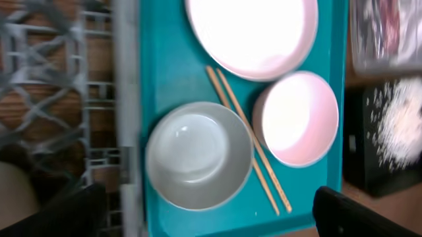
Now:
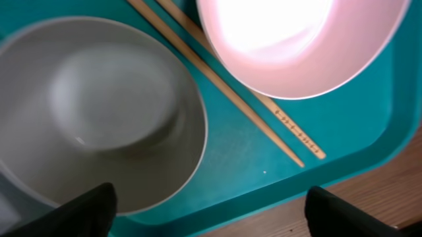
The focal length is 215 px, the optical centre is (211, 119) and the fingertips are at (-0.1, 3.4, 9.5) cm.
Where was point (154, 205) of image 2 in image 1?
[202, 209]
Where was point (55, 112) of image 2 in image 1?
[163, 143]
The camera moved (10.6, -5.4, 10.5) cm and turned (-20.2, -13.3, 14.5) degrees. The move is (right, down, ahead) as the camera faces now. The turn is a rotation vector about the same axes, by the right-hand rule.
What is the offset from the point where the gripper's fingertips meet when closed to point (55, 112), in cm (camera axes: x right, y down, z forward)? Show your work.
In image 1: (163, 143)
Lens distortion: small
Corrected for the turn = (163, 143) rotated by (20.2, 13.3, -14.5) degrees = (211, 72)
Disparity in x = 211 - 55 = 156 px
Pixels from centre = 211 - 211 = 0 px
Depth = (focal length * move right - pixels from centre * move ahead) / disparity = (215 * 10.6 - 0 * 10.5) / 156 = (2279 - 0) / 156 = 2279 / 156 = 14.6 cm
Right of the camera ~ -10.8 cm
Down from the camera ~ -0.4 cm
Offset = (right, down, depth) - fingertips = (-10.8, -0.4, 14.6) - (-0.1, 3.4, 9.5) = (-10.7, -3.8, 5.1) cm
Would closing now pinch that exact spot? no
